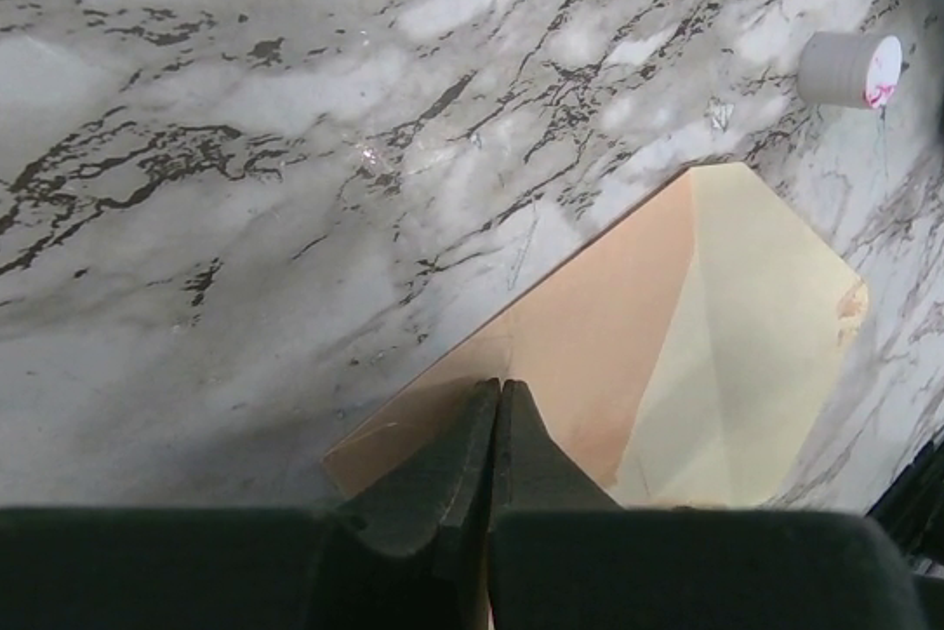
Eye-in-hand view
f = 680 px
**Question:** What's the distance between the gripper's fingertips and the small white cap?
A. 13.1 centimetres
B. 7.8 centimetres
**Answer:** A.

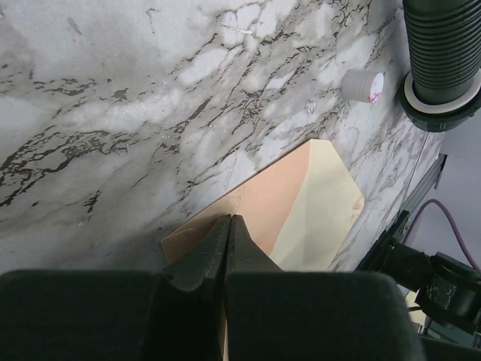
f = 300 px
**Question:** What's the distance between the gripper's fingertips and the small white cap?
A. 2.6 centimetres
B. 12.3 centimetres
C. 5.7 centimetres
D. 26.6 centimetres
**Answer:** B.

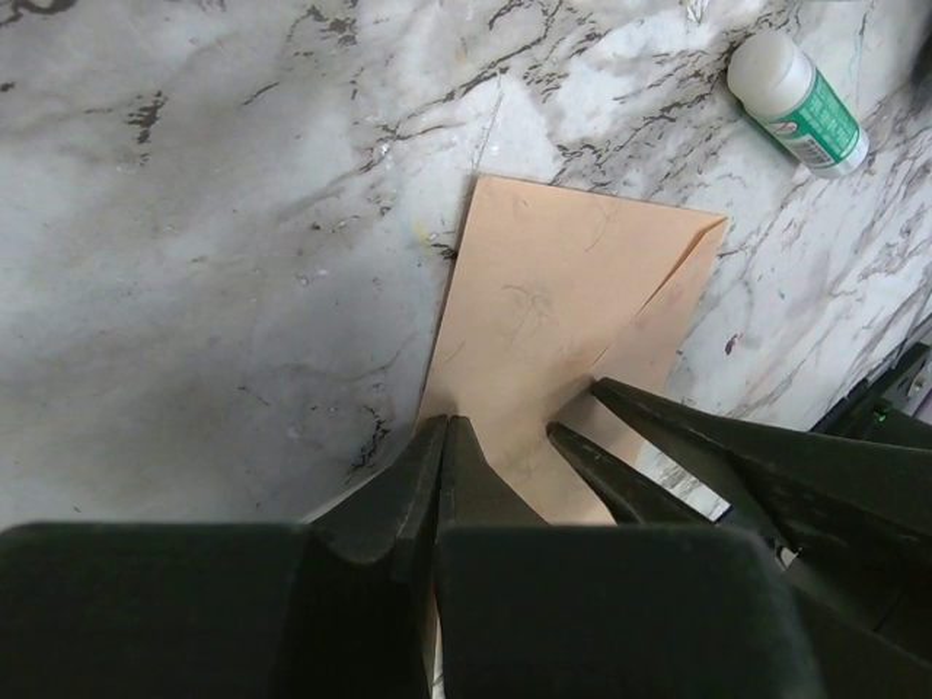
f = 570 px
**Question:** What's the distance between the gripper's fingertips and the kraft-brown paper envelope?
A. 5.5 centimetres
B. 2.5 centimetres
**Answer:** A.

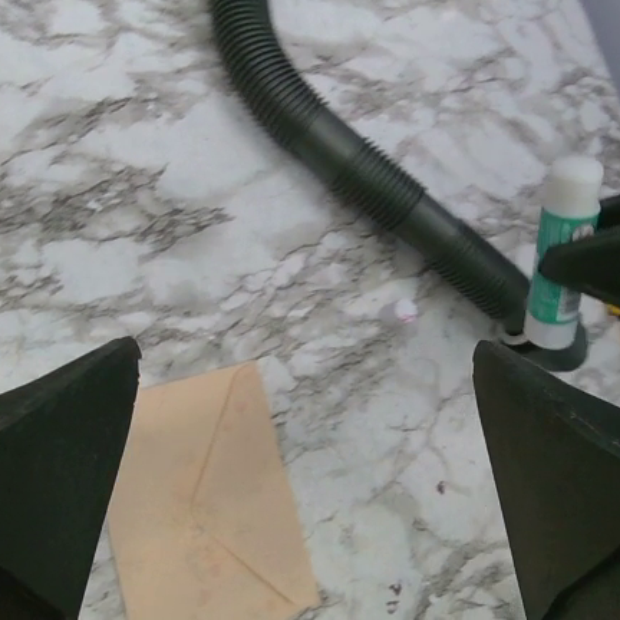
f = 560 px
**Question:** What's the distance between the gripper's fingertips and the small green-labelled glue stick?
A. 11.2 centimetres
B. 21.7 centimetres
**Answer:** A.

